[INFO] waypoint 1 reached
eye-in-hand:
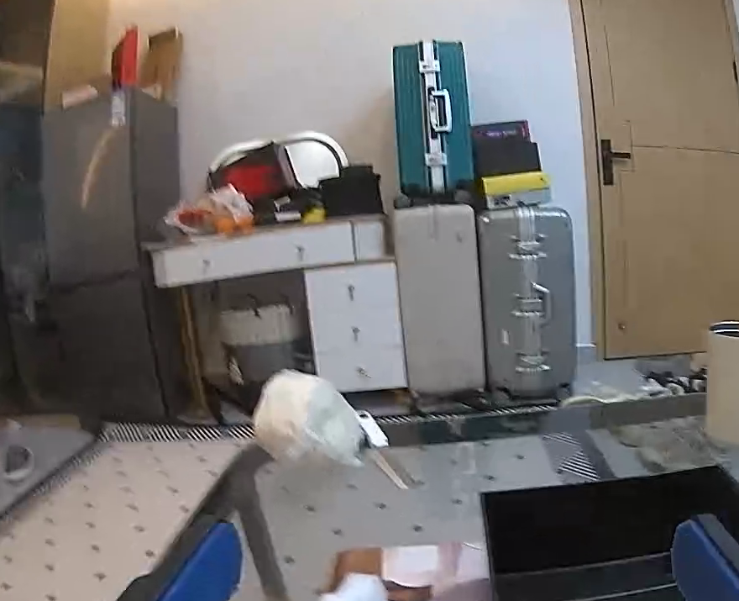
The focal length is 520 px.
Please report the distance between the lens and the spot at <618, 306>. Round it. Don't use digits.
two hundred twenty-three centimetres
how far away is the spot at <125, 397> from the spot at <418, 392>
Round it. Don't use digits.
one hundred twenty-five centimetres
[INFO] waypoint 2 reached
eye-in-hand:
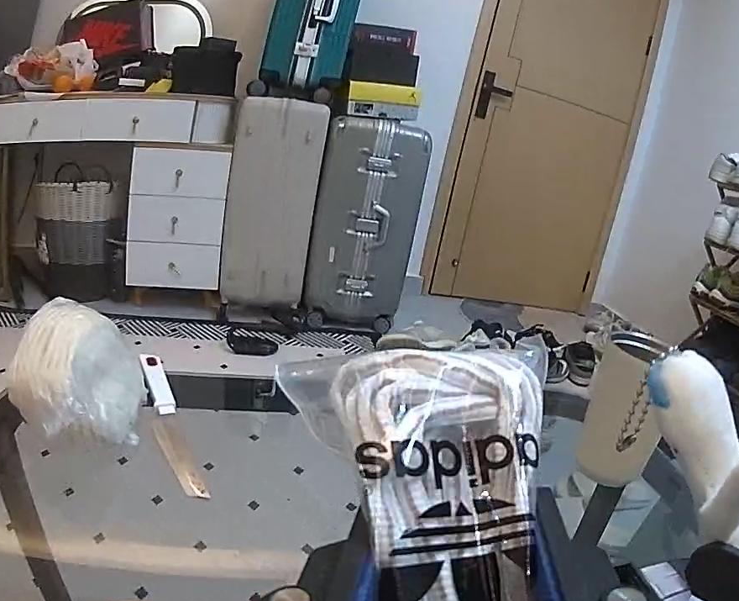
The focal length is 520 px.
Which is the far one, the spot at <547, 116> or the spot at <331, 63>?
the spot at <547, 116>
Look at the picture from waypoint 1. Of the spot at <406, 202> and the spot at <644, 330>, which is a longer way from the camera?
the spot at <644, 330>
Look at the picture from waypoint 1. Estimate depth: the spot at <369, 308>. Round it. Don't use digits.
one hundred eighty-nine centimetres
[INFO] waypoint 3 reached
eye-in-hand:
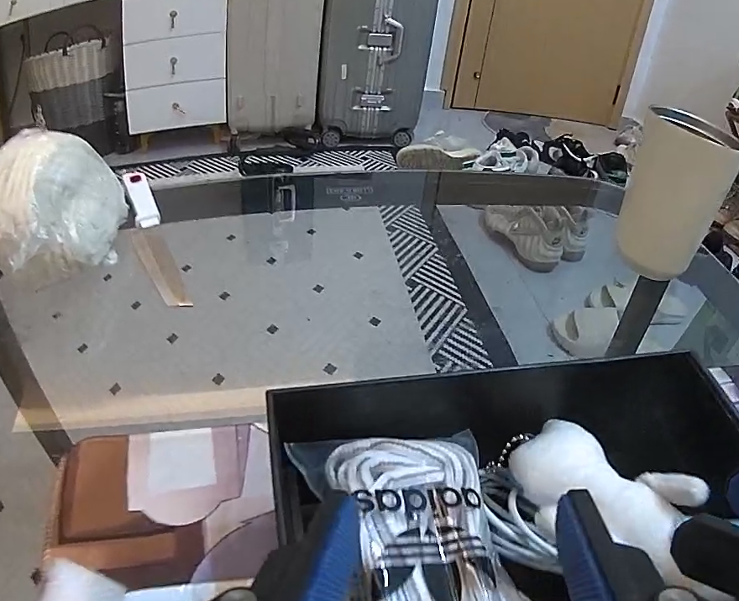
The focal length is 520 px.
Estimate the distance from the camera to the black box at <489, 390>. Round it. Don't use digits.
seventeen centimetres
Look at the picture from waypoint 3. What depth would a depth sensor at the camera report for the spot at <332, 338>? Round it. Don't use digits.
twenty-nine centimetres
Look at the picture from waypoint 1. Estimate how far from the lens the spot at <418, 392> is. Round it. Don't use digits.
one hundred ninety-one centimetres
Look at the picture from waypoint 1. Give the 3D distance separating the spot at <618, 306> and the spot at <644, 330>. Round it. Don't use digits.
nineteen centimetres
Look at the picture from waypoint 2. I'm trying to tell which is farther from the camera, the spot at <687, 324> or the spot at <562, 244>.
the spot at <562, 244>
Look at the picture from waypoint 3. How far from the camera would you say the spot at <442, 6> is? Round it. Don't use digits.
one hundred eighty-seven centimetres
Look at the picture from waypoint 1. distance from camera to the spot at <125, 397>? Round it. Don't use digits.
two hundred two centimetres
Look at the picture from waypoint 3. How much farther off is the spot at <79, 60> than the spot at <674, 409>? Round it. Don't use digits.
one hundred eighteen centimetres
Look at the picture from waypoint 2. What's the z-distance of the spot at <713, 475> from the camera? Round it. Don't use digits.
eleven centimetres
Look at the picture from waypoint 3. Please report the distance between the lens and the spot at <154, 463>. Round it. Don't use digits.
twenty-one centimetres
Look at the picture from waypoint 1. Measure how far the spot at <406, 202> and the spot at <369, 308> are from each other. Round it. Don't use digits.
forty-one centimetres
